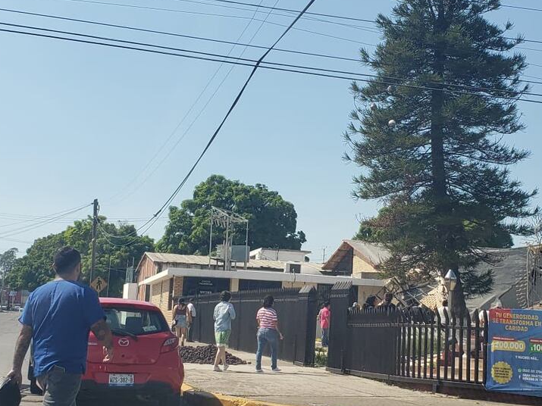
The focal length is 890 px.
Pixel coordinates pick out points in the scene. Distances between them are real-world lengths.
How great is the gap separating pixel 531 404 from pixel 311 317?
24.3ft

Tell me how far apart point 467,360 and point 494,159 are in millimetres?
19110

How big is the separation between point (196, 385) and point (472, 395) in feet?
13.8

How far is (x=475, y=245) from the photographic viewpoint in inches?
1243

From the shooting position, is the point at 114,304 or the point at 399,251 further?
the point at 399,251

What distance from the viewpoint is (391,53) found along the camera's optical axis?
1245 inches

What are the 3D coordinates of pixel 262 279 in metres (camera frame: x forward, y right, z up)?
(46.70, -0.41, -3.99)

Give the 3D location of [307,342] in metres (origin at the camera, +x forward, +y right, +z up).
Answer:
(19.92, 0.82, -3.10)

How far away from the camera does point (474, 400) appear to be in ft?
44.1

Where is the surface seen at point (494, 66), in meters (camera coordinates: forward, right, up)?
(31.20, 7.98, 4.88)

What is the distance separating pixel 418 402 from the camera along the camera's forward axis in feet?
41.6

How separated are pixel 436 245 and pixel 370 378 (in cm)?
1602

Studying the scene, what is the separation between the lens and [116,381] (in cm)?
1132

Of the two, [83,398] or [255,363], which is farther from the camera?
[255,363]

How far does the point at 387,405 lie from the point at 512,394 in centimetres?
227

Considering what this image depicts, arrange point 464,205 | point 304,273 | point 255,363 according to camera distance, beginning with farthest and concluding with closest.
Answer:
point 304,273
point 464,205
point 255,363

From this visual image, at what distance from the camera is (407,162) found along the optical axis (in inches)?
1229

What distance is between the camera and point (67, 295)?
21.8 feet

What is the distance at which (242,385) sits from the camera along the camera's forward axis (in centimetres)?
1407

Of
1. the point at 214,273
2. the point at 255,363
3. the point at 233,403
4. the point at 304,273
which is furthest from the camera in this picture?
the point at 304,273

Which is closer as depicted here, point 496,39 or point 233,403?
point 233,403

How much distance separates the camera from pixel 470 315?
13730 mm

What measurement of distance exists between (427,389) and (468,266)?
17870 millimetres
